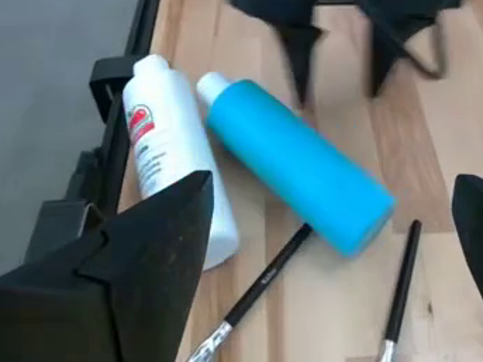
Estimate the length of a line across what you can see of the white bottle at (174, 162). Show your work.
Actual size ≈ 4.8 cm
Opposite edges: (138, 175), (211, 151)
Apparent size = √((211 − 138)² + (175 − 151)²) = 77 px
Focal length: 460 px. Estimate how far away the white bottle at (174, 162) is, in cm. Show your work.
Distance from the camera = focal length × actual size / apparent size = 460 × 4.8 / 77 = 28.7 cm
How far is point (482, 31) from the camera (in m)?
0.458
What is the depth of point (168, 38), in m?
0.417
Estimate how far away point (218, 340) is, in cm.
25.5
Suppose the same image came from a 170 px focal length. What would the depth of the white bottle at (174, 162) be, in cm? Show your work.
Distance from the camera = focal length × actual size / apparent size = 170 × 4.8 / 77 = 10.6 cm
